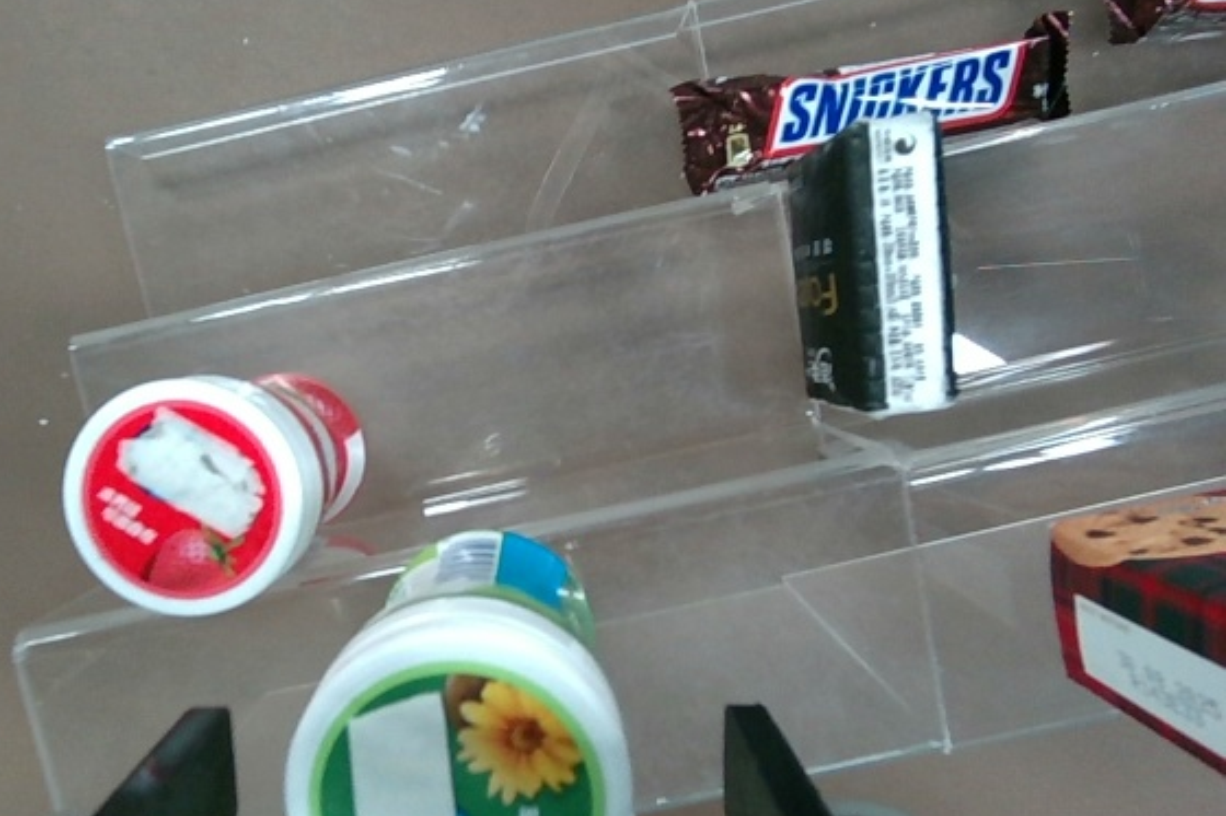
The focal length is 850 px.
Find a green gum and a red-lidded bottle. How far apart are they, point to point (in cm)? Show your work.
Green gum: at (460, 775), depth ≈ 12.8 cm
Red-lidded bottle: at (200, 491), depth ≈ 18.8 cm
Gap in the image plane ≈ 7.4 cm
Depth gap = 18.8 - 12.8 = 6.0 cm
Distance = √(gap in the image plane² + depth gap²) = √(7.4² + 6.0²) = 9.5 cm
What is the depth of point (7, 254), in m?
0.35
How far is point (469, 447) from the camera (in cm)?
32.1
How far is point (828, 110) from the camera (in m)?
0.30
